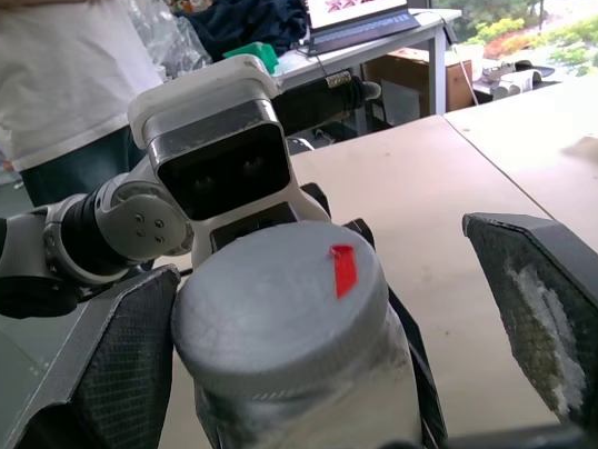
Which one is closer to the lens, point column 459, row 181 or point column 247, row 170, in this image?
Point column 247, row 170.
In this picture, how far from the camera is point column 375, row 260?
0.094m.
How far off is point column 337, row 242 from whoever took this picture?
0.101m.
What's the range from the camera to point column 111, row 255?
0.293m.
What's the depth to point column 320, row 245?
0.102m.
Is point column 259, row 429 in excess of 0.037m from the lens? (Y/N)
Y.
